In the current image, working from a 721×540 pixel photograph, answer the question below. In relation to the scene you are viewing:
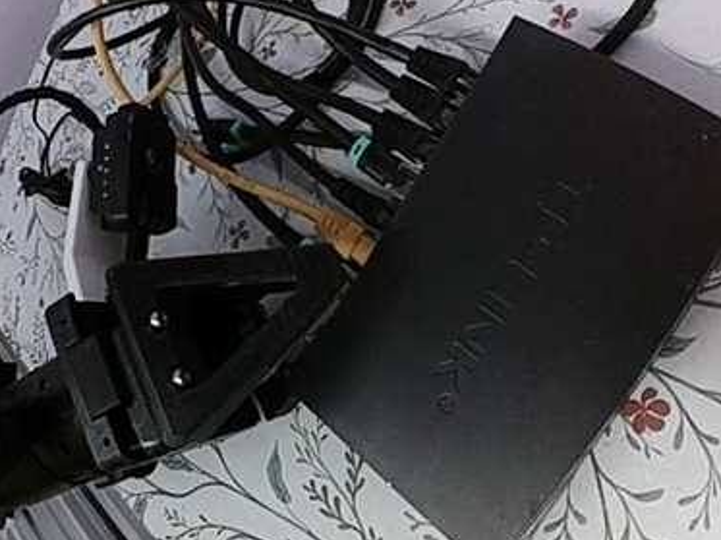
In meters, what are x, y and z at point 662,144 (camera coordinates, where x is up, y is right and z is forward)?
(0.038, 0.092, 0.185)

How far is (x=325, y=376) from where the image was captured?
0.24 m

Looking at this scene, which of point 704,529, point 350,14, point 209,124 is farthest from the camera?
point 209,124

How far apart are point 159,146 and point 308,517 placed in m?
0.17

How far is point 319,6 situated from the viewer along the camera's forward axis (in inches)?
13.02

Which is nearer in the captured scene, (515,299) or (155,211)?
(515,299)

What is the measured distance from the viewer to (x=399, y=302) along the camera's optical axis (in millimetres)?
225

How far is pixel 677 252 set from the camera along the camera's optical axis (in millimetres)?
180

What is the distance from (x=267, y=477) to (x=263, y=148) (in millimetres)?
156

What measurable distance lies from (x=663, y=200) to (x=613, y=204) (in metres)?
0.02

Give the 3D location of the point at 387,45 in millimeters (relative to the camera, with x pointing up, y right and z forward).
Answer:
(87, 11, 245)

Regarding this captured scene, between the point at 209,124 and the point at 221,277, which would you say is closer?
the point at 221,277

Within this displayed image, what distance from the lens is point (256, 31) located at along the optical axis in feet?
1.18

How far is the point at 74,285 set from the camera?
24.7 cm

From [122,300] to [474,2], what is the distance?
0.19m

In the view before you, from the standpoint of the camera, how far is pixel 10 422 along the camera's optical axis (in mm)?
249

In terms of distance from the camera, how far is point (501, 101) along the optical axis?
21.3 cm

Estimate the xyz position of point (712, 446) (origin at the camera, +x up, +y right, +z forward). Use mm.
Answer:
(-56, 112, 185)

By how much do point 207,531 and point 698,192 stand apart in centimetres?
26.6

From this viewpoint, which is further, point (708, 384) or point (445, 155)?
point (445, 155)

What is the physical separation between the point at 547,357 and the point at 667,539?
7.4 cm

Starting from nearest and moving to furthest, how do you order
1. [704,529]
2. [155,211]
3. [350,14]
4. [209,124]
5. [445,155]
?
[704,529] → [445,155] → [155,211] → [350,14] → [209,124]

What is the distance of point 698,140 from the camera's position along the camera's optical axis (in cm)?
17.9
